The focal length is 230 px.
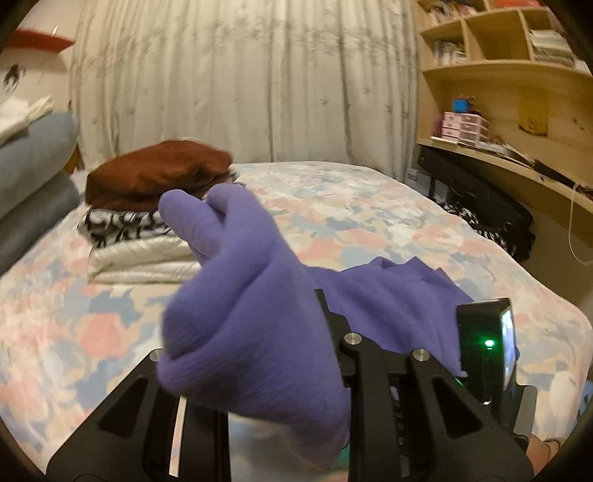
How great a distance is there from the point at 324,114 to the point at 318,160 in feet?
1.078

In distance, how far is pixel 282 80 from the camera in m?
1.212

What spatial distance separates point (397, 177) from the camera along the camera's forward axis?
1.449 meters

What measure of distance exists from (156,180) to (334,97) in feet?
4.609

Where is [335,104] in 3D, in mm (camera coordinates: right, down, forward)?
(301, -875, 1353)

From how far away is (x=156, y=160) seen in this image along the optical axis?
372 millimetres

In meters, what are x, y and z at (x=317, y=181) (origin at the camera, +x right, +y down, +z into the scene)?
(0.114, -0.232, 1.005)

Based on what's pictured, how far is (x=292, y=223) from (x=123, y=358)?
1.646 ft

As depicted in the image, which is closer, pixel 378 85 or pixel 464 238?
pixel 464 238

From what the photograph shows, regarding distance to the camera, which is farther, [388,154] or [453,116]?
[388,154]

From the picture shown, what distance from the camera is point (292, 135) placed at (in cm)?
140.5

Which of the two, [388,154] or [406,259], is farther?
[388,154]

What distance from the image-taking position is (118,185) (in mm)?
293

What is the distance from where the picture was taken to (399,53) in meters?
1.097

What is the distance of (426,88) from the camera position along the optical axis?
112.6 centimetres

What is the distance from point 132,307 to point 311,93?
1.490 metres

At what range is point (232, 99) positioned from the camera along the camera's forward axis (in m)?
1.211

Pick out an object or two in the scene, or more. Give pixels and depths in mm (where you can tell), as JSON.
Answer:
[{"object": "sweatshirt", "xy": [245, 296]}, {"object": "garment", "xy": [400, 292], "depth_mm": 271}, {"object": "dark bag", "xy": [482, 207], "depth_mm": 858}]
